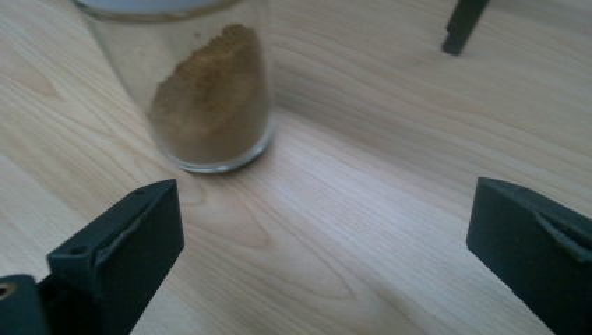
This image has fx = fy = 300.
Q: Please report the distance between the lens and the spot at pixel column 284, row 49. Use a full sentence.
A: Relative to the camera, the spot at pixel column 284, row 49 sits at a depth of 211 millimeters.
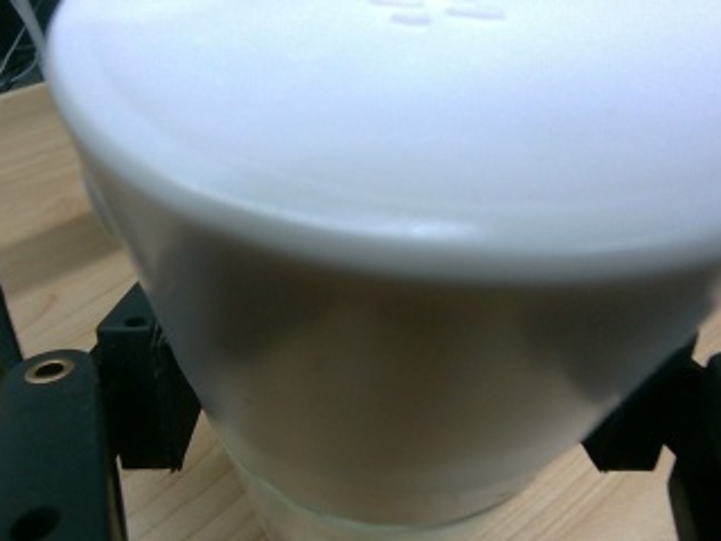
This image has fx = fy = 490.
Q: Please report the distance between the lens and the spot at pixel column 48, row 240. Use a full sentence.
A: Relative to the camera, the spot at pixel column 48, row 240 sits at a depth of 250 millimeters.
